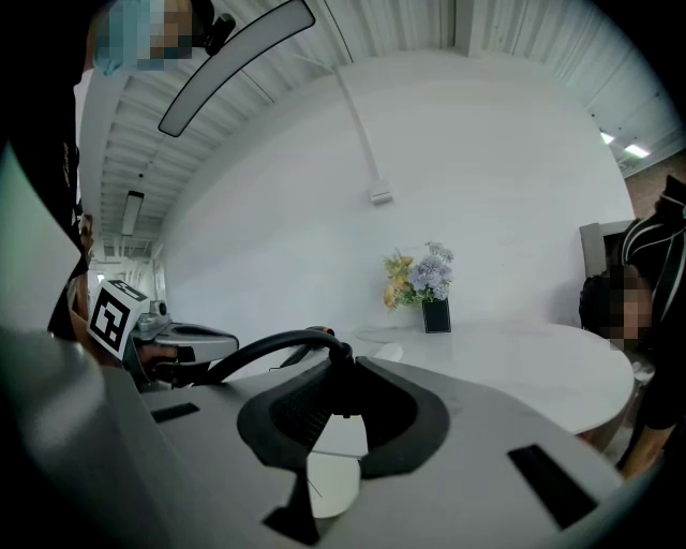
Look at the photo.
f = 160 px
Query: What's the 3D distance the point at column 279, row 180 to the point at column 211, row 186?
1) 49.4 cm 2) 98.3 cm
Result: 2
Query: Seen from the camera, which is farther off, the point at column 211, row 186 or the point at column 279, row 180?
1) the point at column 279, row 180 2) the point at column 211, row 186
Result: 2
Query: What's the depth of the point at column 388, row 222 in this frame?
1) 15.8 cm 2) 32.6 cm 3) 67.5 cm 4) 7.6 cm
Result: 3
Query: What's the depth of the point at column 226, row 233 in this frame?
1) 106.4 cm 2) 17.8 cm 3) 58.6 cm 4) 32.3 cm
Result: 1
